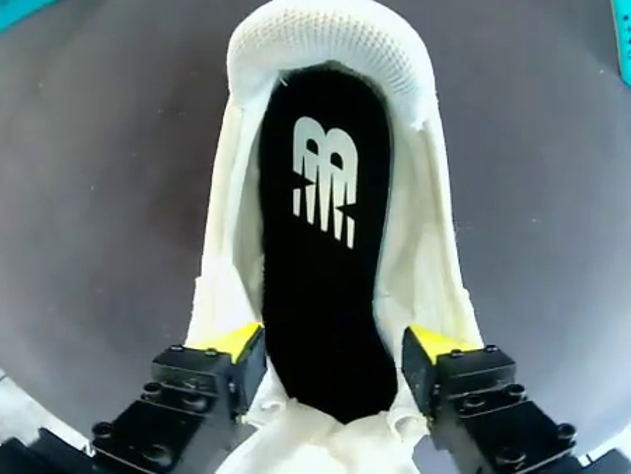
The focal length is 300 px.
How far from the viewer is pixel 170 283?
19.6cm

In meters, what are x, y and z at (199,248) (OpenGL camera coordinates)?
(-0.077, -0.009, -0.186)

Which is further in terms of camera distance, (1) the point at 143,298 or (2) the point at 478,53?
(1) the point at 143,298

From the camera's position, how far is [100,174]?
0.174 m

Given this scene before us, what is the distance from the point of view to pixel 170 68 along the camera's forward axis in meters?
0.150

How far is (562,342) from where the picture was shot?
7.92 inches

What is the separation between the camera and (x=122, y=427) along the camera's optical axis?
0.155 feet

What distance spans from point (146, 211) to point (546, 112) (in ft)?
0.936

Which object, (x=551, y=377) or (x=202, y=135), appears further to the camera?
(x=551, y=377)

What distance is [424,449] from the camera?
247mm

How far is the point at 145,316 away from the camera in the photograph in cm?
20.8

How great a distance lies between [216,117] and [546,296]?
0.914ft

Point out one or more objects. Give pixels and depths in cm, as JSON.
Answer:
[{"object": "black insole", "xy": [321, 225], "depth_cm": 13.8}]

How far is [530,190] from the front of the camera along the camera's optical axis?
0.161 meters

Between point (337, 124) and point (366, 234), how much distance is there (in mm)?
52

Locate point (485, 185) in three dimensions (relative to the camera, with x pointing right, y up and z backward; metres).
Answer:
(0.108, 0.031, -0.163)

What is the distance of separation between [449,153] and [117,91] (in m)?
0.228

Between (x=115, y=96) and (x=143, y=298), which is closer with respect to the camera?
(x=115, y=96)
